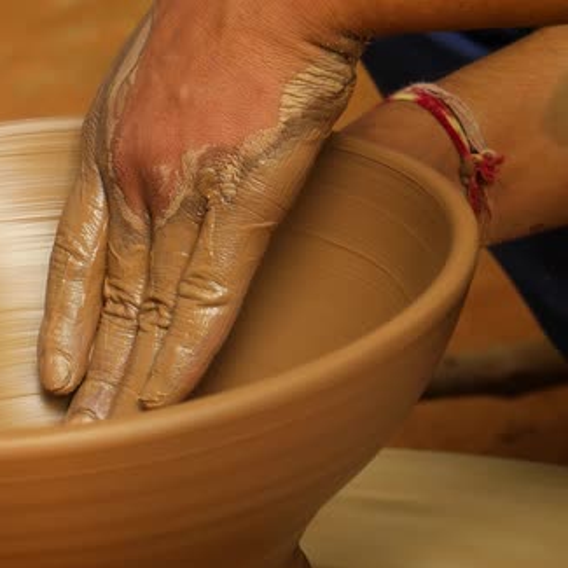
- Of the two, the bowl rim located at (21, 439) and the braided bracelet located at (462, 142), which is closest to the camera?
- the bowl rim
